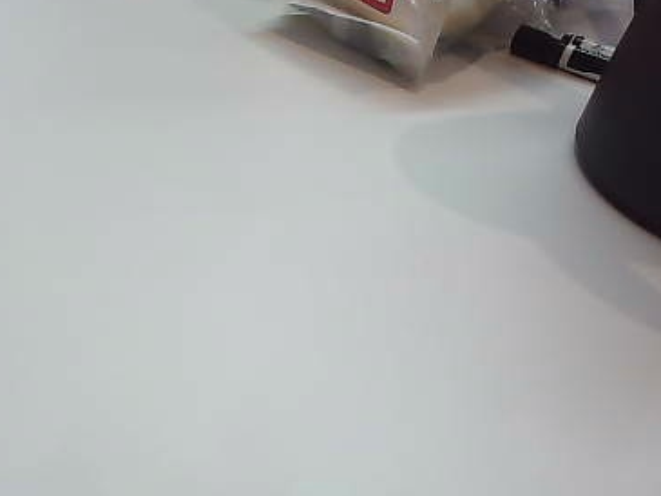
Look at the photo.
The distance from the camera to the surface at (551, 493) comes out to 0.25 metres.
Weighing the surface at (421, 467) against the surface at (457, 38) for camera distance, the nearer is the surface at (421, 467).
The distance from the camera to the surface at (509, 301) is 0.33 metres.
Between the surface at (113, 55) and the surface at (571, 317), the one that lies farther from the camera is the surface at (113, 55).
